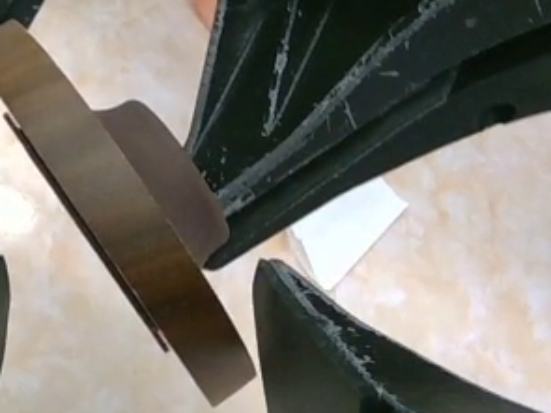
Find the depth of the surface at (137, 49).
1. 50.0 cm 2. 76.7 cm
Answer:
1.
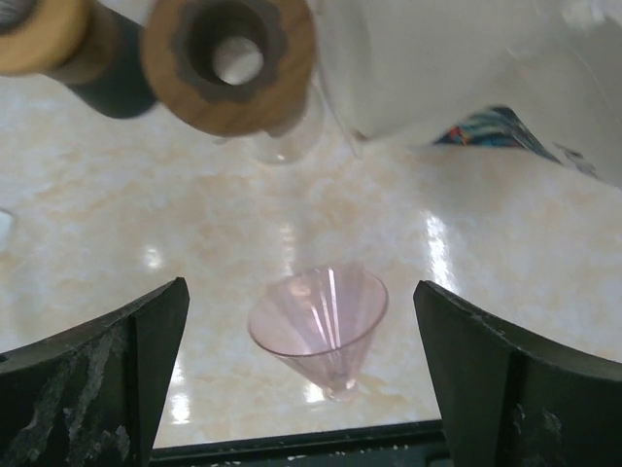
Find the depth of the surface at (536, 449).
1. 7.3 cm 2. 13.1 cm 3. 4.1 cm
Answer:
1.
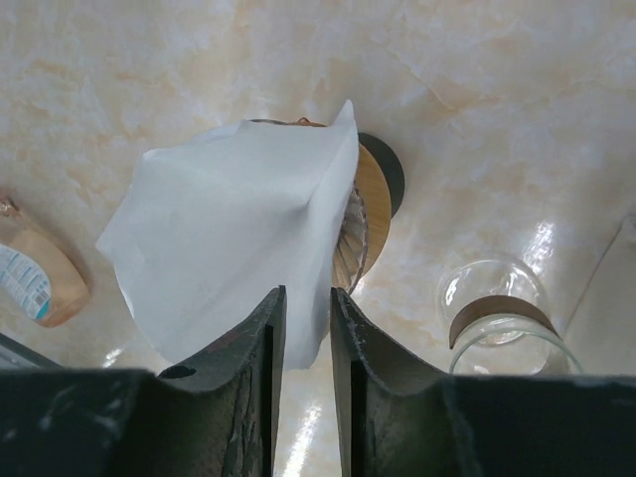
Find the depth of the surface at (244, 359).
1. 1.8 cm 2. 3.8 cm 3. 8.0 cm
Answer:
3.
